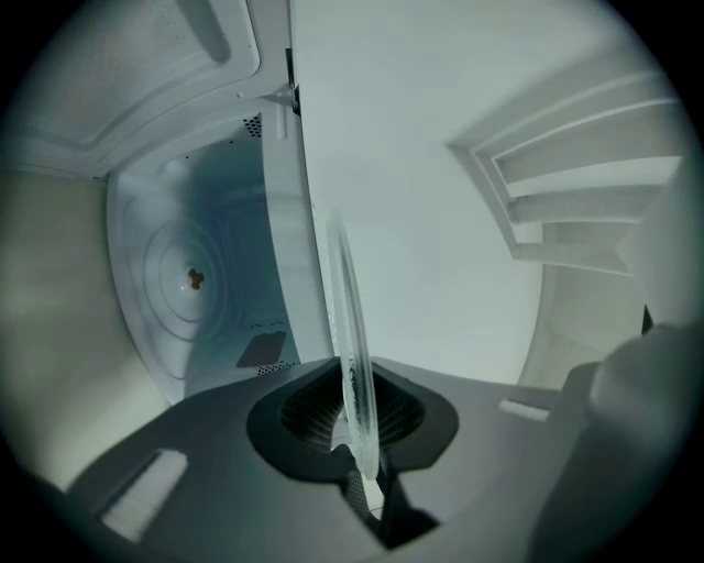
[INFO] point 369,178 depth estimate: 47.7 centimetres.
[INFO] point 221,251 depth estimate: 30.7 centimetres.
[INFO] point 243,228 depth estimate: 33.8 centimetres.
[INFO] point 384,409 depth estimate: 8.3 centimetres.
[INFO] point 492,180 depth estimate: 60.0 centimetres.
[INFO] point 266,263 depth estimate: 36.4 centimetres.
